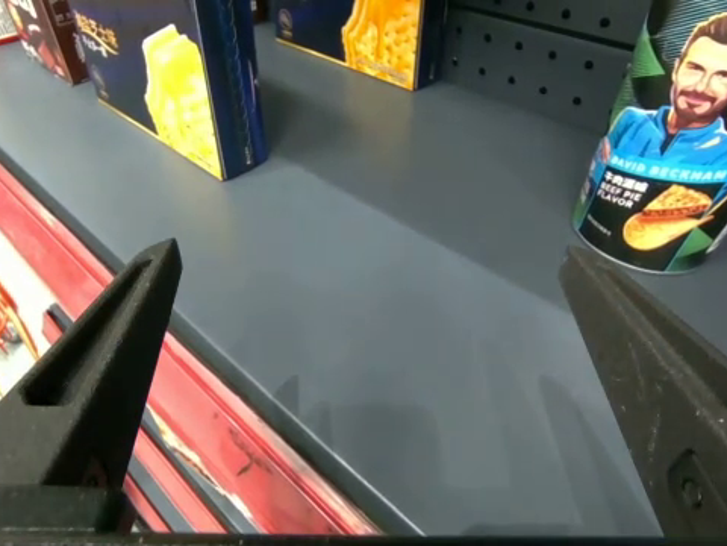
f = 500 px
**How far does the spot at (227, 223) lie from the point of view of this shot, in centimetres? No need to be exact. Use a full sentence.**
The spot at (227, 223) sits 27cm from the camera.

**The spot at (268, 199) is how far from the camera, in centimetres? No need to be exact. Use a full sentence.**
Seen from the camera, the spot at (268, 199) lies at a depth of 28cm.

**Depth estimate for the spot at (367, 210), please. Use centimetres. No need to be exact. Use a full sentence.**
In this image, the depth of the spot at (367, 210) is roughly 28cm.

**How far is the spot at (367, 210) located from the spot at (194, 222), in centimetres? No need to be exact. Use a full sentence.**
The distance from the spot at (367, 210) to the spot at (194, 222) is 9cm.

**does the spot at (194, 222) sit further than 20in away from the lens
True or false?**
false

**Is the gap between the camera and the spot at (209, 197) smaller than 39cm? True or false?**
true

